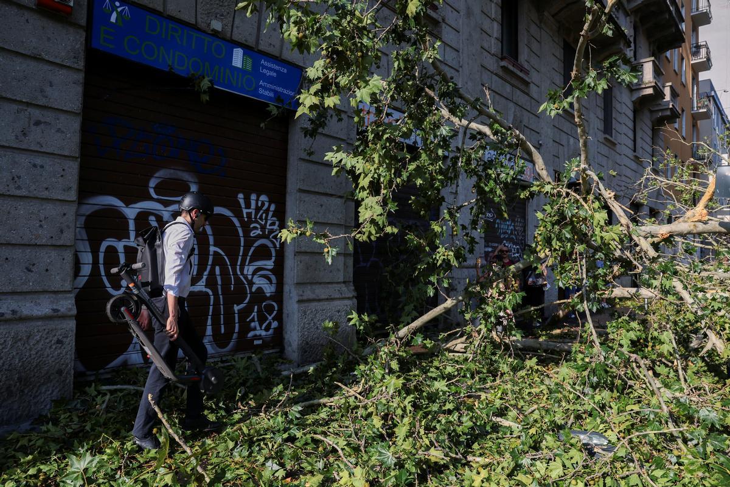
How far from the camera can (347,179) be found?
6602 mm

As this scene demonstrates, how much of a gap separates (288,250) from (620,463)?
4209mm

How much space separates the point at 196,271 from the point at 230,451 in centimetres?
244

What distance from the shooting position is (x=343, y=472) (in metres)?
3.14

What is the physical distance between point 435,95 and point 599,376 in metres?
3.58

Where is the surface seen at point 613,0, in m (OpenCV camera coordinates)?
(2.32, -2.26, 4.44)

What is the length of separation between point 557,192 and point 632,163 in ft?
48.5

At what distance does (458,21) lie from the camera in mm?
8906

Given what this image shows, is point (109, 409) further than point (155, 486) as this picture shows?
Yes

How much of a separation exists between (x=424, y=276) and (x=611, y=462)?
8.67 feet

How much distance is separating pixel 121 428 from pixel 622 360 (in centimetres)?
435

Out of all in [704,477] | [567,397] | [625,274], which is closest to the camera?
[704,477]

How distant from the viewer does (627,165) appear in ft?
54.9

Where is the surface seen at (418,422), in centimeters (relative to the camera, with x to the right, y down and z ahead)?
(41, 137, 363)

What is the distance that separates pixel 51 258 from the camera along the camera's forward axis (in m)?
4.06

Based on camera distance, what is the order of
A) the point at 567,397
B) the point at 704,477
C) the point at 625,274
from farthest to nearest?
the point at 625,274 > the point at 567,397 > the point at 704,477

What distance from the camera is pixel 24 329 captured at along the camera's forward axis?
3.81 m

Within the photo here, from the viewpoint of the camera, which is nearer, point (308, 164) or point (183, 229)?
point (183, 229)

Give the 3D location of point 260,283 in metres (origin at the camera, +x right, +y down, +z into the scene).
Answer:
(-1.31, 0.51, 5.96)

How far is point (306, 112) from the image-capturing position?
4.49 metres

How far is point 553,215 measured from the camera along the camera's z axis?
472 centimetres

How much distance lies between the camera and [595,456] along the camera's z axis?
3416mm

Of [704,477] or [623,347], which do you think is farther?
[623,347]
